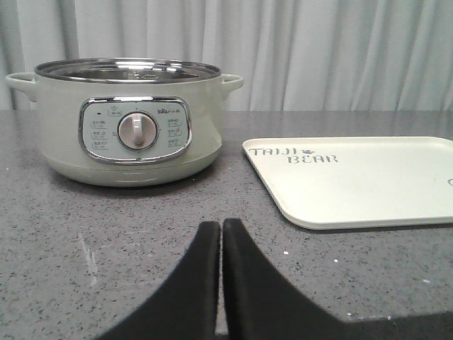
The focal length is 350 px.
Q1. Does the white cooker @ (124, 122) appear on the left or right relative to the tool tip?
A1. left

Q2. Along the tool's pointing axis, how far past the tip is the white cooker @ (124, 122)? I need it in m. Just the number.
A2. 0.255

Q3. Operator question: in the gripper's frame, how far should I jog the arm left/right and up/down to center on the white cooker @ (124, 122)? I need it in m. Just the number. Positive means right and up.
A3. (-0.094, -0.031)

